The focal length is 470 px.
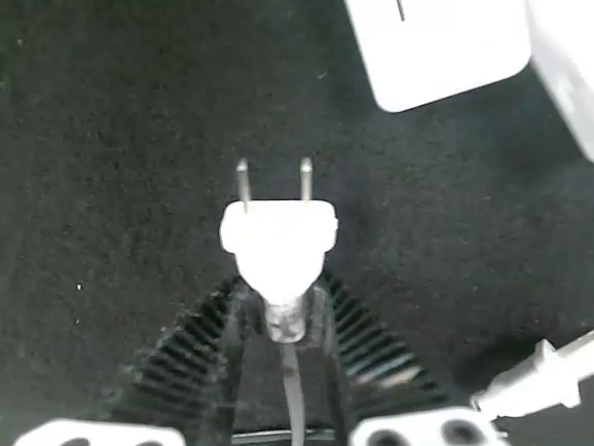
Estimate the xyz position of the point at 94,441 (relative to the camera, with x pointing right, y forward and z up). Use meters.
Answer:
(-0.032, 0.074, -0.034)

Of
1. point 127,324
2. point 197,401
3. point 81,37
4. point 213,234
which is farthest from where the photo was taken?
point 127,324

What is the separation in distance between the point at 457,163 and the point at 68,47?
0.353 feet

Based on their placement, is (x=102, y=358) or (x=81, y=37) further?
(x=102, y=358)

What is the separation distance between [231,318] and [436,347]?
0.084 metres

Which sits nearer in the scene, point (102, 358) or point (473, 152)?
point (473, 152)

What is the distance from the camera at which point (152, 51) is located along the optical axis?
12.1 centimetres

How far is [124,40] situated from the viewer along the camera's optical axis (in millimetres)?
120

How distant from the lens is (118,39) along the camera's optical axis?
120 mm

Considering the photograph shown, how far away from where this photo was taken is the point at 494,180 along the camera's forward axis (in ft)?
0.420

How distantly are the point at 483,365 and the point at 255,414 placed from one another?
89mm

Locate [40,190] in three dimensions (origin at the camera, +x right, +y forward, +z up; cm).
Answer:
(-7.9, 14.5, 1.0)

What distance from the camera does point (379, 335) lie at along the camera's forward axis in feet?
0.333

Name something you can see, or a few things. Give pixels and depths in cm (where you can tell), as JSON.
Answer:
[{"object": "white outlet socket", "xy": [438, 32]}, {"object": "small white plug", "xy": [547, 371], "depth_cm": 15.0}, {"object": "white two-prong plug", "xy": [280, 237]}]

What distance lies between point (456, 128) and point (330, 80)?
0.035 m

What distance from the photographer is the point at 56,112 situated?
0.132 m

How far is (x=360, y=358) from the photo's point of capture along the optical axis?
0.095 meters

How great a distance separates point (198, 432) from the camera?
79mm
